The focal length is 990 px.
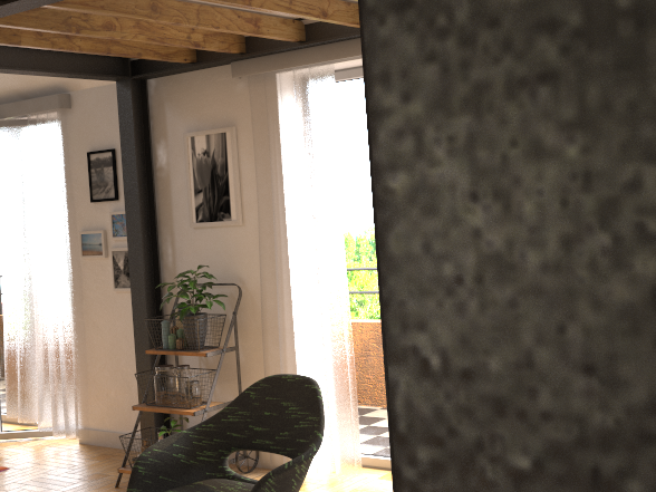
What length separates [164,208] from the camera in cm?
618

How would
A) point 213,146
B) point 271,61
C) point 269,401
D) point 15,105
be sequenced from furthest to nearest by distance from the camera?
point 15,105
point 213,146
point 271,61
point 269,401

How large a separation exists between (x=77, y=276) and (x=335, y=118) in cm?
239

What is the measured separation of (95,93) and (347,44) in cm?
213

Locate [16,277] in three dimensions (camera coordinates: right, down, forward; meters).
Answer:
(-2.17, 0.21, 6.97)

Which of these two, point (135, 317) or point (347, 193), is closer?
point (347, 193)

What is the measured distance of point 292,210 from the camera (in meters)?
5.48

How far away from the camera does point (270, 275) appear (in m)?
5.64

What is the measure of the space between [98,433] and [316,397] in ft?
10.8

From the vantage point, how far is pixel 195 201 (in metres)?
5.98

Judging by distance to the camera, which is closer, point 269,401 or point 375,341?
point 269,401

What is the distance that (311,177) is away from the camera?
5.41 metres

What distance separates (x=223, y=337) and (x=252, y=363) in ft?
0.86

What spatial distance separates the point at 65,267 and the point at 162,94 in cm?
147

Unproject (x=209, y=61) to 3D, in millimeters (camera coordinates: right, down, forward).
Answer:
(-679, -1051, 5620)

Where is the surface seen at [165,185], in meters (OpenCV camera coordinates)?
(-1.01, -0.38, 6.16)

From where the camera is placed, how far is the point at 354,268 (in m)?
5.61

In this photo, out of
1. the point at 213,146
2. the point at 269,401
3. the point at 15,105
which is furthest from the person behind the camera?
the point at 15,105

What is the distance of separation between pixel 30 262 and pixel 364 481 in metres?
2.98

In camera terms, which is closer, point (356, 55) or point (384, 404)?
point (356, 55)

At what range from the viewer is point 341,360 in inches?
212

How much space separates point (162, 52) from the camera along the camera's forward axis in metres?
5.54

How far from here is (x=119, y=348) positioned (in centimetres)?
653
